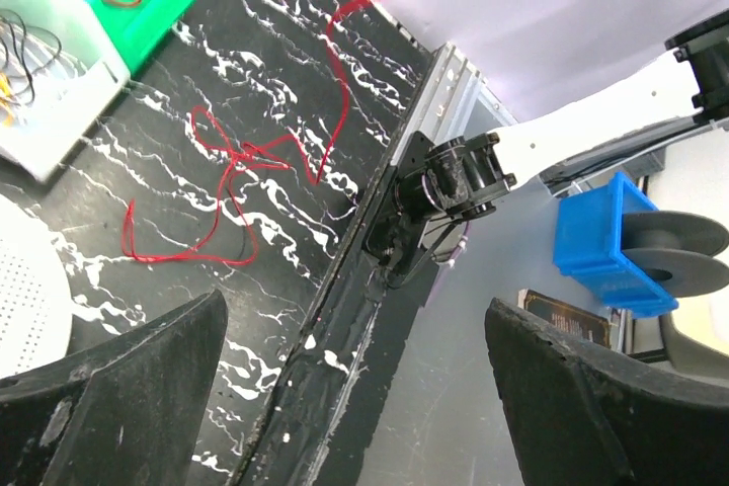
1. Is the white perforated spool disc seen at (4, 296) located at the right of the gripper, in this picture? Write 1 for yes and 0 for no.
0
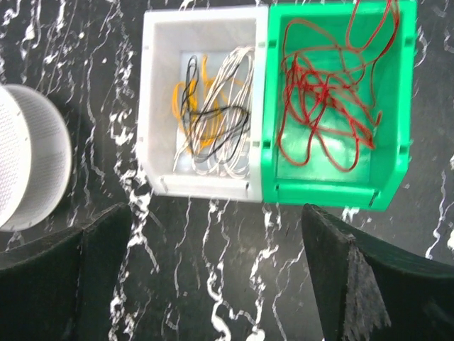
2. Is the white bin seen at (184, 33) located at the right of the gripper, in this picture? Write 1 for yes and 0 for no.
0
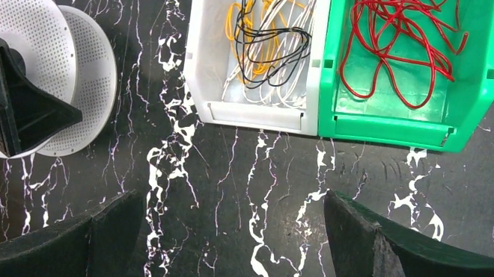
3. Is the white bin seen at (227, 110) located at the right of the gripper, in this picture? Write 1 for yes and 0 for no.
0
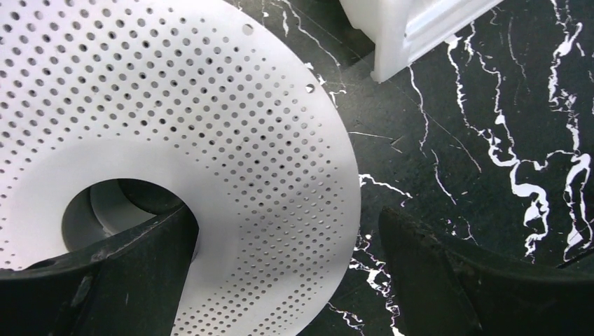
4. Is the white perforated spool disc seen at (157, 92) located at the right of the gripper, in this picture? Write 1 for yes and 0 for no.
0
